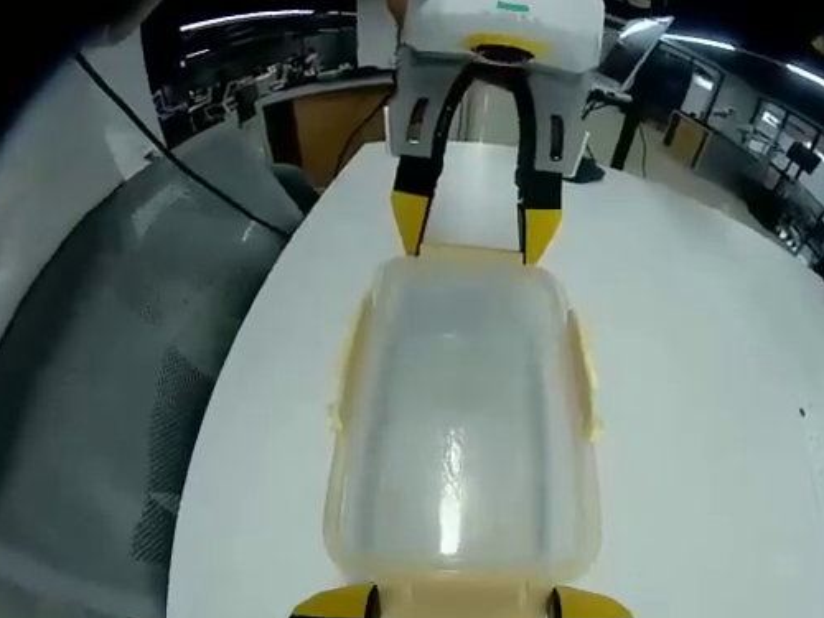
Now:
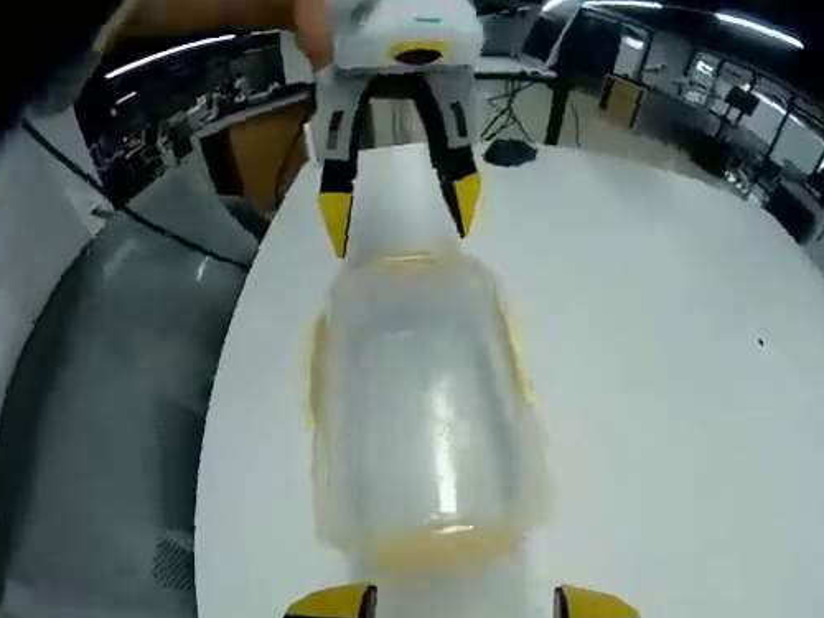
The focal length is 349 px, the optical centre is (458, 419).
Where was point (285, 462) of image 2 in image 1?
[298, 453]
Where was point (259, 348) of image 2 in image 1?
[290, 321]
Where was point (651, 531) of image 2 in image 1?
[679, 593]
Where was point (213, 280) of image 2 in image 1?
[254, 244]
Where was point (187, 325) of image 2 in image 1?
[216, 282]
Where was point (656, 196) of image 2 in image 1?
[719, 242]
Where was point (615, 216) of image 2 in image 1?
[680, 254]
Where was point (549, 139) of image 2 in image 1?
[615, 163]
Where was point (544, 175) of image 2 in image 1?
[611, 198]
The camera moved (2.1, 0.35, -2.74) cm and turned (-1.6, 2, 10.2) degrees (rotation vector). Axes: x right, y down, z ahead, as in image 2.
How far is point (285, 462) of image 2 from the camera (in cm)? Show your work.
Match in image 1: (298, 453)
Lens distortion: too large to triangulate
Depth by eye ≈ 22.9 cm
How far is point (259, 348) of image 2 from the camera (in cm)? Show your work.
Match in image 1: (290, 321)
Lens distortion: too large to triangulate
Depth by eye ≈ 27.3 cm
